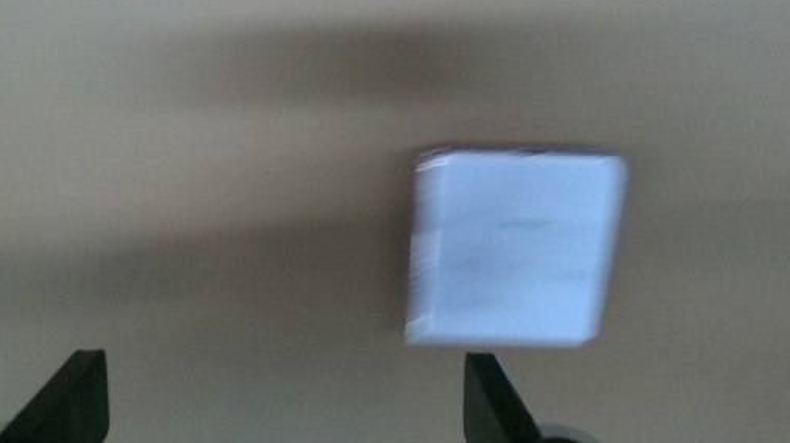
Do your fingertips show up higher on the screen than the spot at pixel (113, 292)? no
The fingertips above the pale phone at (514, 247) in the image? no
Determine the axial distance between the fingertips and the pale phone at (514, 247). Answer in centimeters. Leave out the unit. 7.7
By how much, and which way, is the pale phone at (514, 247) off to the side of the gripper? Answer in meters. right by 0.085
